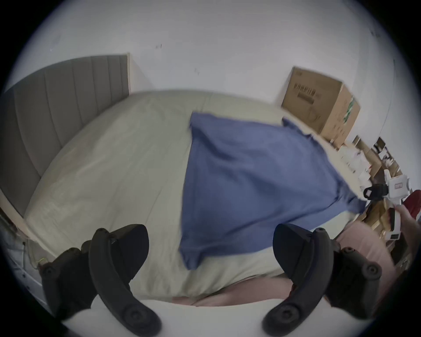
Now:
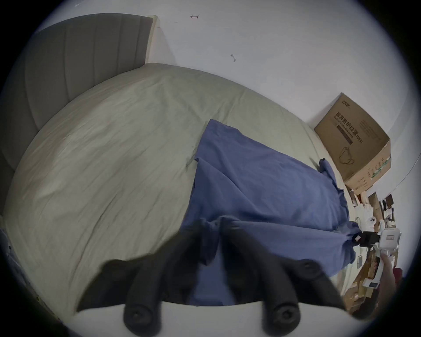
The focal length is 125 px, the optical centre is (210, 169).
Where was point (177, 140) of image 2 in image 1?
[177, 123]
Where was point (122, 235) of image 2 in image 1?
[158, 160]
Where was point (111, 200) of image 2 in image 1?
[147, 150]
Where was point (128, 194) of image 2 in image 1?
[157, 145]
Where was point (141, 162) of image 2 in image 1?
[160, 133]
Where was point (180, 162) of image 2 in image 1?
[182, 130]
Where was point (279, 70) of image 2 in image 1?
[235, 69]
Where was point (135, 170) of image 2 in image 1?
[158, 137]
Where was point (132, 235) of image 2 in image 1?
[164, 159]
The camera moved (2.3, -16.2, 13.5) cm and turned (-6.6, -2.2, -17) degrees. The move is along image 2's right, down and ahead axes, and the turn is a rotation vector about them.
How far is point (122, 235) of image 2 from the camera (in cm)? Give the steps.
Same point in image 1: (158, 160)
Lens distortion: too large to triangulate
Depth ≈ 11.8 cm
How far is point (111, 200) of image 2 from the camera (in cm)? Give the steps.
Same point in image 1: (147, 150)
Lens distortion: too large to triangulate
Depth ≈ 13.5 cm
